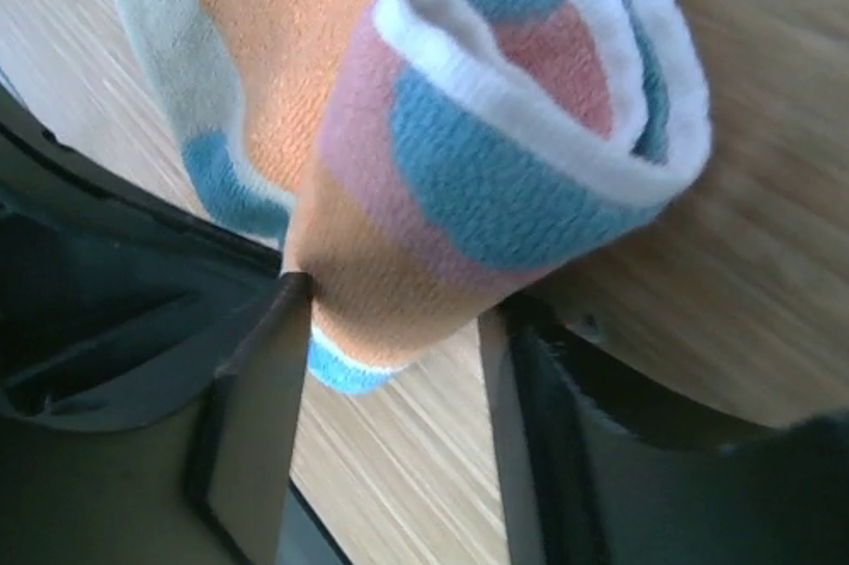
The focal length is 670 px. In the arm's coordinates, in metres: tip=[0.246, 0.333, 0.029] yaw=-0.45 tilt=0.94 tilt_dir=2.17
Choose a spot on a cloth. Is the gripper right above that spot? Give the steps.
Cloth: pixel (405, 24)
Going straight down, the gripper lands at: (393, 292)
Gap right in the image ≈ 0.020 m
Gap up in the image ≈ 0.063 m
Image right, in the arm's axes = (cos(yaw), sin(yaw)) = (cos(-0.45), sin(-0.45)) = (0.900, -0.435)
Image up, in the arm's axes = (-sin(yaw), cos(yaw)) = (0.435, 0.900)
Move = gap right · image right + gap up · image up = 0.020 · (0.900, -0.435) + 0.063 · (0.435, 0.900) = (0.045, 0.048) m
Target = tip + move = (0.246, 0.333) + (0.045, 0.048) = (0.291, 0.381) m
Length of the move = √(0.045² + 0.048²) = 0.066 m
Lined up (within 0.02 m)? 0.066 ≥ 0.02, so no
